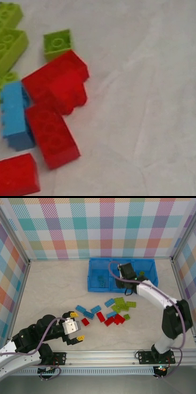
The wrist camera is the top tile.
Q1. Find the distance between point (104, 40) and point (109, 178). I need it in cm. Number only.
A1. 17.1

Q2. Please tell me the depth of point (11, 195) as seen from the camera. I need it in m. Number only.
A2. 0.319

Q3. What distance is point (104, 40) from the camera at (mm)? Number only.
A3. 431

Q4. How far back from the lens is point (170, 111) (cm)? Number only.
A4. 36.0

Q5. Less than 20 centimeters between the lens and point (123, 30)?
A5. no

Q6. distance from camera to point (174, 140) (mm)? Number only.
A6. 340

